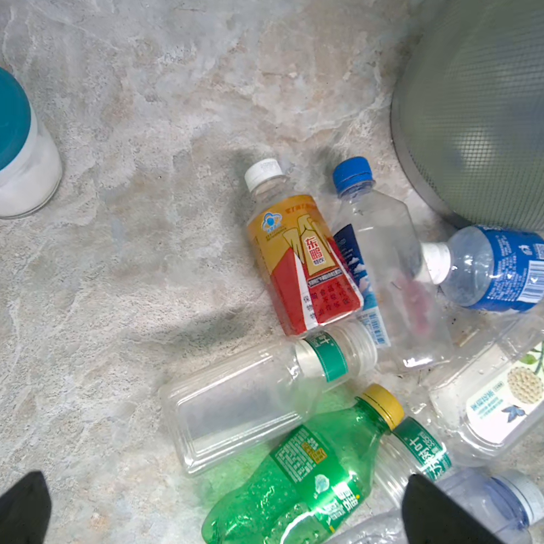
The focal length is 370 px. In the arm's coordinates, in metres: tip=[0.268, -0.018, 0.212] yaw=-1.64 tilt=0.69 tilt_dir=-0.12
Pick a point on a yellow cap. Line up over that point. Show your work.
Yellow cap: at (377, 397)
Where the gripper would land: (212, 419)
Offset right in the picture ≈ 0.120 m
Offset up in the picture ≈ 0.009 m
Picture right, in the arm's axes = (cos(yaw), sin(yaw)) = (cos(-1.64), sin(-1.64)) = (-0.069, -0.998)
Picture up, in the arm's axes = (-sin(yaw), cos(yaw)) = (0.998, -0.069)
Move = offset right · picture right + offset up · picture up = 0.120 · (-0.069, -0.998) + 0.009 · (0.998, -0.069) = (0.001, -0.120) m
Target = tip + move = (0.268, -0.018) + (0.001, -0.120) = (0.269, -0.138) m
Distance to move = √(0.001² + (-0.120)²) = 0.120 m
Lined up before the move (within 0.02 m)? 0.120 ≥ 0.02, so no
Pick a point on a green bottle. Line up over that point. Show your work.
Green bottle: at (307, 486)
Where the gripper would land: (212, 419)
Offset right in the picture ≈ 0.061 m
Offset up in the picture ≈ -0.039 m
Picture right, in the arm's axes = (cos(yaw), sin(yaw)) = (cos(-1.64), sin(-1.64)) = (-0.069, -0.998)
Picture up, in the arm's axes = (-sin(yaw), cos(yaw)) = (0.998, -0.069)
Move = offset right · picture right + offset up · picture up = 0.061 · (-0.069, -0.998) + (-0.039) · (0.998, -0.069) = (-0.043, -0.058) m
Target = tip + move = (0.268, -0.018) + (-0.043, -0.058) = (0.225, -0.076) m
Distance to move = √((-0.043)² + (-0.058)²) = 0.072 m
Lined up before the move (within 0.02 m)? 0.072 ≥ 0.02, so no
